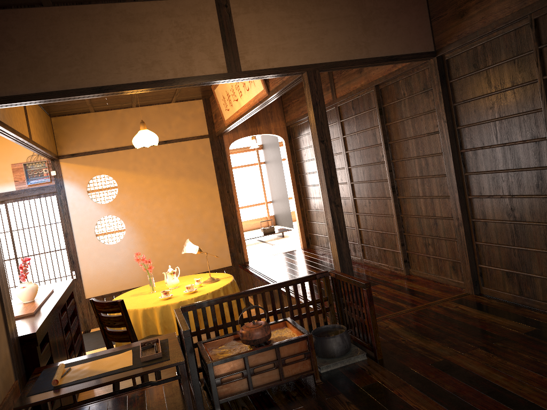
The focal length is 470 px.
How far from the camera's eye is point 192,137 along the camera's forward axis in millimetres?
7167

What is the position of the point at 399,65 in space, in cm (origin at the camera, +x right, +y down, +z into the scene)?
(117, -117, 440)

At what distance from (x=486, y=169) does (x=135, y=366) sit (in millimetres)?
2871

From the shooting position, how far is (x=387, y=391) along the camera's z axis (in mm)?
2601

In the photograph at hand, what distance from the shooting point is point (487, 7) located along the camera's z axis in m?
3.30

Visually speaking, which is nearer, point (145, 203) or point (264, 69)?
point (264, 69)

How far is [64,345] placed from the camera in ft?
13.4

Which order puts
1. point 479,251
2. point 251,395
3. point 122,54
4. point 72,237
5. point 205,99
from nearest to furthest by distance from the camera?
point 251,395 < point 122,54 < point 479,251 < point 72,237 < point 205,99

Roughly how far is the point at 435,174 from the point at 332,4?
5.80 ft

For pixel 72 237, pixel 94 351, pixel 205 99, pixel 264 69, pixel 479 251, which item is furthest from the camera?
pixel 205 99

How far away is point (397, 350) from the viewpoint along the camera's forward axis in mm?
3110

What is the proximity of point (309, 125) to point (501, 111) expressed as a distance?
348 centimetres

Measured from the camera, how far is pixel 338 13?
3.65m

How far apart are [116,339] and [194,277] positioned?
174cm

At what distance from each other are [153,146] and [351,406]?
5.33 metres

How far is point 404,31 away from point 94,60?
238cm

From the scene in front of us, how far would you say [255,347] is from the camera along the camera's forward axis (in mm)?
2903

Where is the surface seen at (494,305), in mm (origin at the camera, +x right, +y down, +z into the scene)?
(1699, 874, 3633)

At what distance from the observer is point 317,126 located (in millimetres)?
3573

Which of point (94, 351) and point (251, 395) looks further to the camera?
point (94, 351)

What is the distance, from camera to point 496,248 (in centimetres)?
372

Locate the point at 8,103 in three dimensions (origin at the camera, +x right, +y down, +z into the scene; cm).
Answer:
(-166, -55, 297)

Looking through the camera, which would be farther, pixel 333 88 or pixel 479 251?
pixel 333 88
